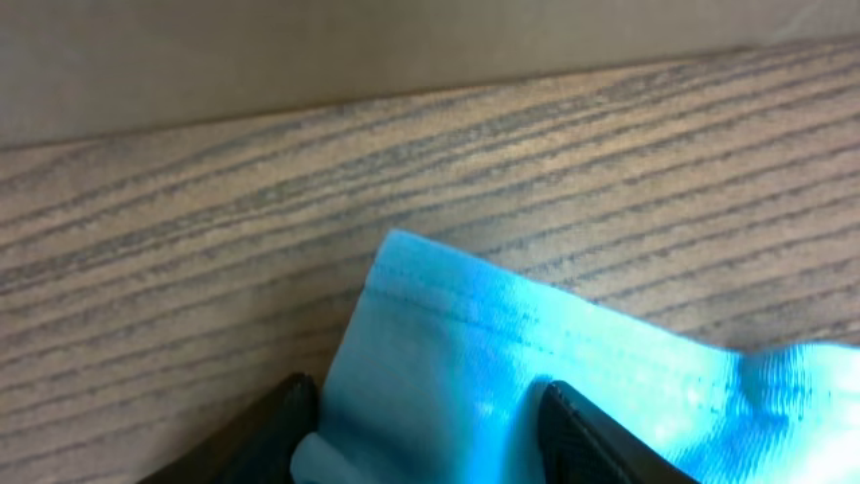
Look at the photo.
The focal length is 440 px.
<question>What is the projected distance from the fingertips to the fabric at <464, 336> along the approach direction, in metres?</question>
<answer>0.009 metres</answer>
